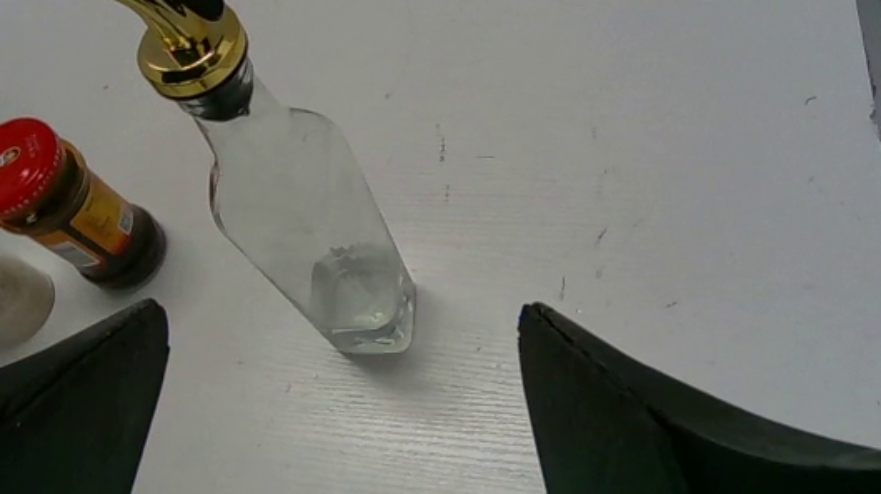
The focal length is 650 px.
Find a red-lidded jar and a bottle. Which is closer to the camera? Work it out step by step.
Red-lidded jar: pixel (24, 175), depth ≈ 37.4 cm
Bottle: pixel (293, 203), depth ≈ 26.5 cm
Compare the depths: 26.5 < 37.4
Closer to the camera: bottle
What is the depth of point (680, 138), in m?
0.437
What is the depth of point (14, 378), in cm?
9.5
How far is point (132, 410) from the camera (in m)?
0.126
